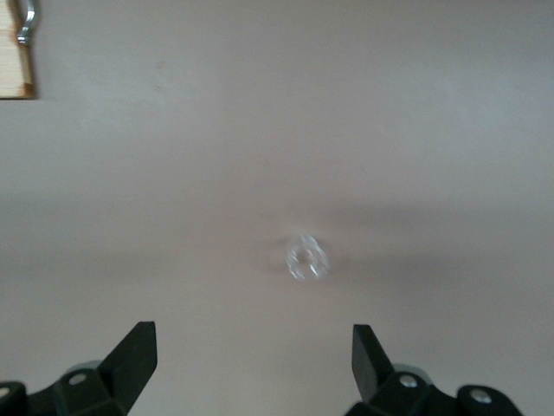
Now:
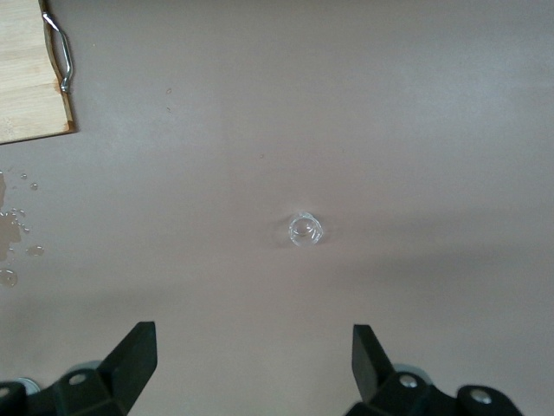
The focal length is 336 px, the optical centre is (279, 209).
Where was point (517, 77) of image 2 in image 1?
out of view
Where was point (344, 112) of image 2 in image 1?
[372, 123]
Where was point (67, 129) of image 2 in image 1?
[22, 94]
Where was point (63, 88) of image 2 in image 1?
[22, 40]
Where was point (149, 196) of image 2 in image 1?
[121, 191]
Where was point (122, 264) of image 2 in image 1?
[79, 268]
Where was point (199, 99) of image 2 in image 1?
[198, 81]
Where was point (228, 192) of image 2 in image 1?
[220, 200]
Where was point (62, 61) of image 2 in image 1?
[23, 2]
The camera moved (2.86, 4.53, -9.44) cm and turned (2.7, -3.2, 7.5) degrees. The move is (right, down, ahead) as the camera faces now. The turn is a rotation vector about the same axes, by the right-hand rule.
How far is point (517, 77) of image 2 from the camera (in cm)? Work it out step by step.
Match in image 1: out of view, so can't triangulate
Depth: about 52.6 cm
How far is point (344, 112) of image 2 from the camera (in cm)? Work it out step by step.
Match in image 1: (372, 123)
Lens distortion: small
Without the rotation = (372, 123) rotated by (-2.7, 3.2, -7.5) degrees = (380, 126)
Disparity in x = 380 - 344 = 36 px
Pixels from centre = 380 - 279 = 101 px
Depth = (focal length * move right - pixels from centre * move ahead) / disparity = (336 * 2.86 - 101 * (-9.44)) / 36 = (960.96 - (-953.44)) / 36 = 1914.4 / 36 = 53.2 cm
